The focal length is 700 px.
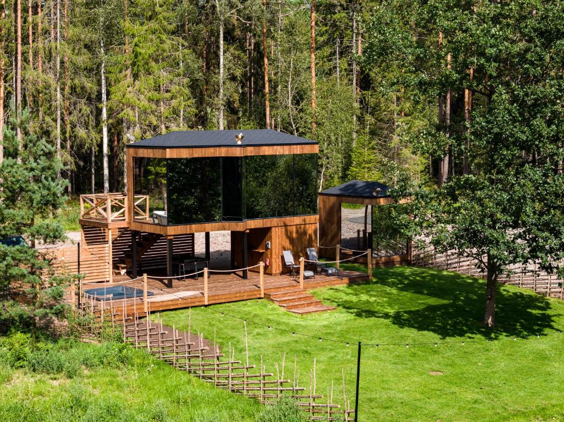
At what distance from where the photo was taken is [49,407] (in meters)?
15.2

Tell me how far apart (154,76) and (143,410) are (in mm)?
27188

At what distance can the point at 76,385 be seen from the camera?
16047mm

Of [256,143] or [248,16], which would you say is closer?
[256,143]

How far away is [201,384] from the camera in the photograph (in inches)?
647

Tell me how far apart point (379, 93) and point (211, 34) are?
1408 cm

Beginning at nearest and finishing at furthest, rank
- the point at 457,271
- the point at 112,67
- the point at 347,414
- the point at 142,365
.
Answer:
the point at 347,414 < the point at 142,365 < the point at 457,271 < the point at 112,67

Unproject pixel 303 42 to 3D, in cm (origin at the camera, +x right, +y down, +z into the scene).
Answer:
(133, -1064, 4416)

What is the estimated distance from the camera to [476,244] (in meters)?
19.2

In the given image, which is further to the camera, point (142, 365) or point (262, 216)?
point (262, 216)

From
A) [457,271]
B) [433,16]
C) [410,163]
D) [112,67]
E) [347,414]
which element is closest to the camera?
[347,414]

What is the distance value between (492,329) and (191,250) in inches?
450

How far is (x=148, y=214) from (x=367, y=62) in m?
9.02

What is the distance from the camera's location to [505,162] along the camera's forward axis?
19.0 m

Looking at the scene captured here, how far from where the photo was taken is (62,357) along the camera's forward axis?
17.3m

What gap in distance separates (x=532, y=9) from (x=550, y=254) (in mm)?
7639

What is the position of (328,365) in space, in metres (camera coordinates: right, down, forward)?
(1.15, 3.83, 17.34)

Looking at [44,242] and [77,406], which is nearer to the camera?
[77,406]

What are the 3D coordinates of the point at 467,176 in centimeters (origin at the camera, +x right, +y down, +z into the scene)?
(517, -95, 1950)

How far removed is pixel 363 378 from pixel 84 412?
639 cm

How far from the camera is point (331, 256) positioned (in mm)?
28219

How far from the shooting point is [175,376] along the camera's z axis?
55.1 ft

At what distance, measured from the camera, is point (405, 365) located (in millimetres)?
17531
